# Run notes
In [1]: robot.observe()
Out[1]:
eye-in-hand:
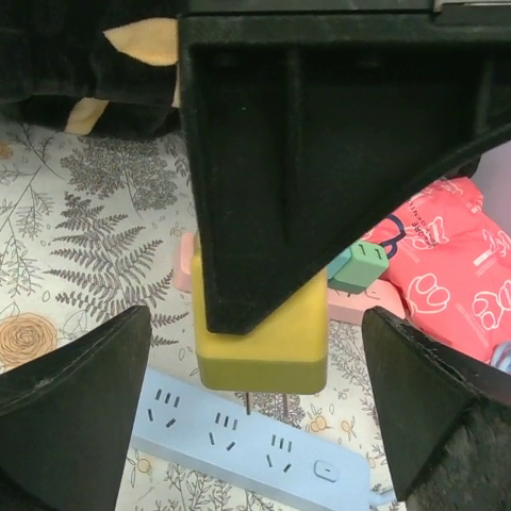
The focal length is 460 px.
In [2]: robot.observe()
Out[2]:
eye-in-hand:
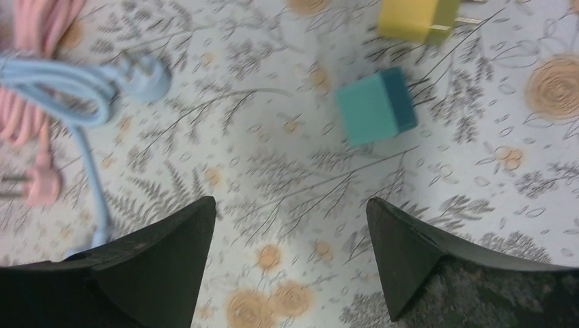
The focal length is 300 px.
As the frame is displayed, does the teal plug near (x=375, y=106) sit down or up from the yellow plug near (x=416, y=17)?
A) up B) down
B
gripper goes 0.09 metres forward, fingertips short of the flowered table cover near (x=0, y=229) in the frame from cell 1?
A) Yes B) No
A
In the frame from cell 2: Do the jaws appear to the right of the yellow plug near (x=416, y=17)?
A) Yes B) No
B
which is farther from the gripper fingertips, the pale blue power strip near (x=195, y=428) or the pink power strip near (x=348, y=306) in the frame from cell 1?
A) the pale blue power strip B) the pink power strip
B
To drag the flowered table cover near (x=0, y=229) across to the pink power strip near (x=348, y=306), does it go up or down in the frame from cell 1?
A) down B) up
A
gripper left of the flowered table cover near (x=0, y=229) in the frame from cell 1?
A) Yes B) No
B
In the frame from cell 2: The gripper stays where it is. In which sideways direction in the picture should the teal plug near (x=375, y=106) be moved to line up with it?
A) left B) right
A
